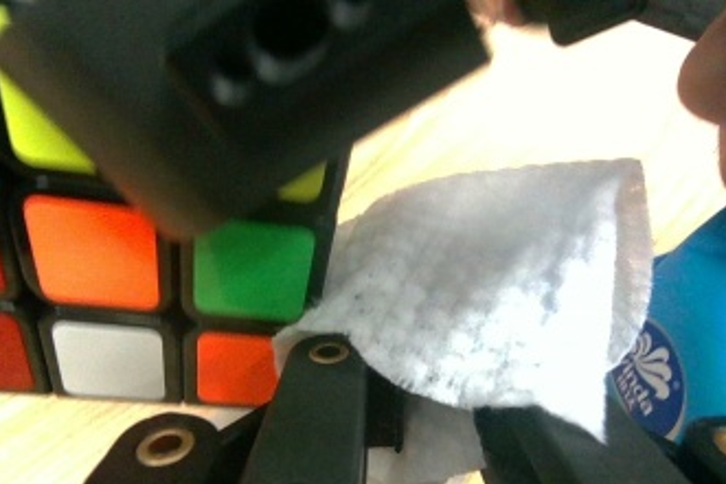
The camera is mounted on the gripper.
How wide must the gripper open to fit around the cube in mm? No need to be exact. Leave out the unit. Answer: 13
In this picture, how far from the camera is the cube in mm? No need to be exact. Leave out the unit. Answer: 51
